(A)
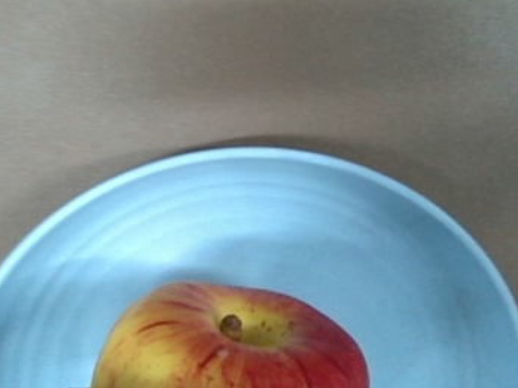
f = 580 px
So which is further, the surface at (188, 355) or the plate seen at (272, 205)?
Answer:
Of the two, the surface at (188, 355) and the plate seen at (272, 205), the farther is the plate seen at (272, 205).
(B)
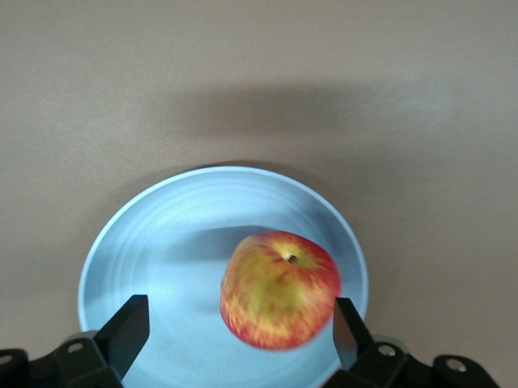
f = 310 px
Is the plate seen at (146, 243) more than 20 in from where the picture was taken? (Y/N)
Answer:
N
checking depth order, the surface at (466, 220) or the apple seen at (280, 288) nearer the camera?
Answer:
Of the two, the surface at (466, 220) and the apple seen at (280, 288), the one nearest the camera is the apple seen at (280, 288).
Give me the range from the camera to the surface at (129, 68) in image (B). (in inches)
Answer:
In camera coordinates, the surface at (129, 68) in image (B) has a depth of 7.7 in.
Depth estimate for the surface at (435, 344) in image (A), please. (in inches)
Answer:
The camera sees the surface at (435, 344) in image (A) at a depth of 7.9 in.
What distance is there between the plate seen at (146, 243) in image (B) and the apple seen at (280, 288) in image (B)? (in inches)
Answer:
The plate seen at (146, 243) in image (B) and the apple seen at (280, 288) in image (B) sit about 4.0 in from each other.
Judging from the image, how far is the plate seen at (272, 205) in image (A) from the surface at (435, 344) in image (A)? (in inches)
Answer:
Taking depth into account, the plate seen at (272, 205) in image (A) and the surface at (435, 344) in image (A) are 3.0 in apart.
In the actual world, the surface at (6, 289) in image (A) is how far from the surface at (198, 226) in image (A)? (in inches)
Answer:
The segment joining the surface at (6, 289) in image (A) and the surface at (198, 226) in image (A) has a length of 2.5 in.
